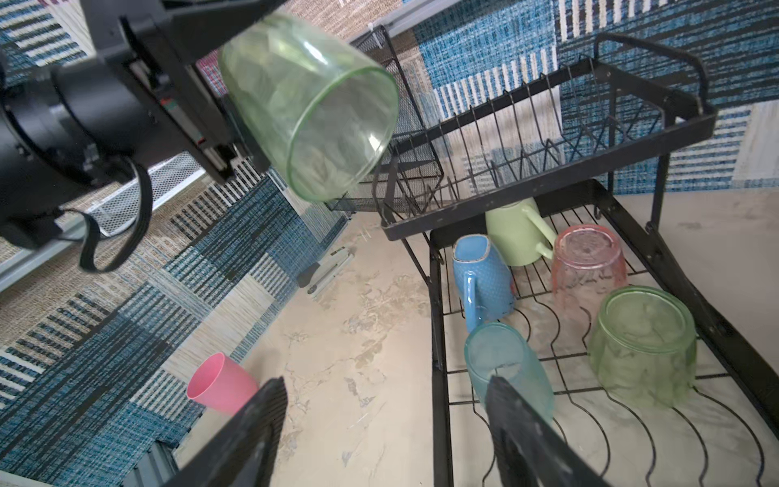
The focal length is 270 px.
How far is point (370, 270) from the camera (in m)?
0.665
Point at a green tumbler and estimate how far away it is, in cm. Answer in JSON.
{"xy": [312, 93], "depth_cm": 13.6}
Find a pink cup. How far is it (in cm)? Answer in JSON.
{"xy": [223, 386], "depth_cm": 49.8}
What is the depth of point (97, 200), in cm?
49.7
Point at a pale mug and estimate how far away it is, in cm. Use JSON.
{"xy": [520, 234], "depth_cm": 41.3}
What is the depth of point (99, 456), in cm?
53.7
